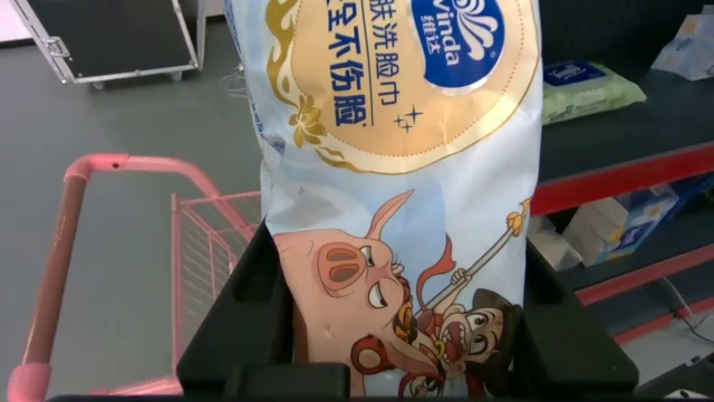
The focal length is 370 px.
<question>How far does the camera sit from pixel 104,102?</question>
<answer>Roughly 2.19 metres</answer>
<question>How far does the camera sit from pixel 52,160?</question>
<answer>Roughly 1.88 metres</answer>
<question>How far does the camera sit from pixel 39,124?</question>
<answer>Roughly 2.05 metres</answer>
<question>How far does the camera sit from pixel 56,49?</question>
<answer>Roughly 2.00 metres</answer>
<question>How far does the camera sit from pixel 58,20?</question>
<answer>Roughly 1.91 metres</answer>
